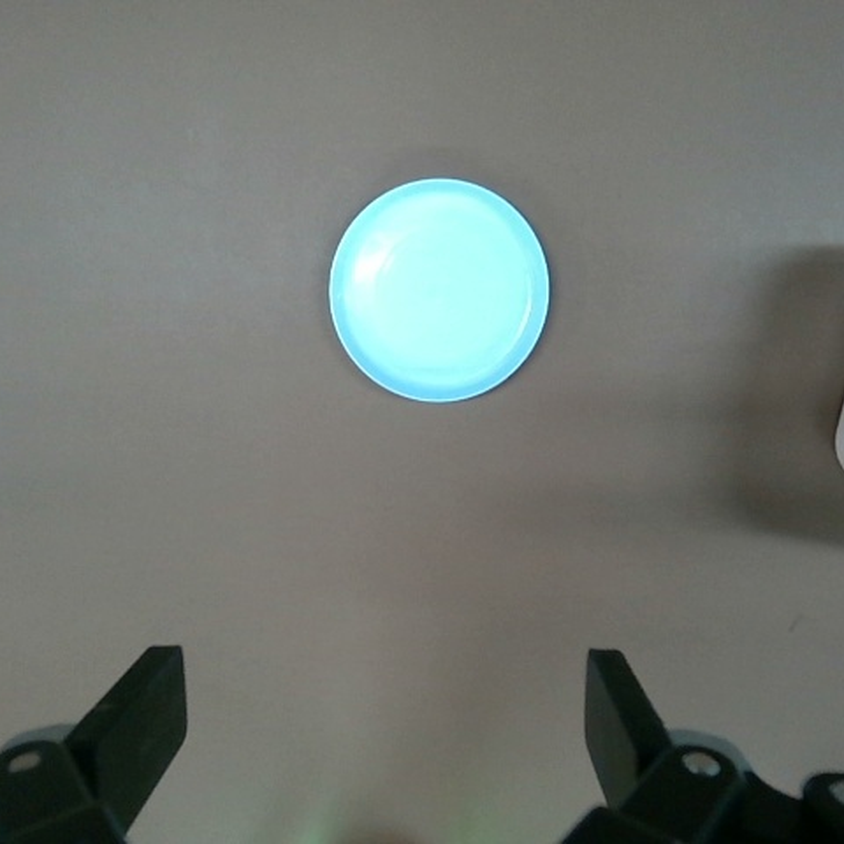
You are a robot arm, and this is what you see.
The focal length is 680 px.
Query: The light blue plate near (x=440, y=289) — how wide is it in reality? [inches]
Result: I'd estimate 7.3 in.
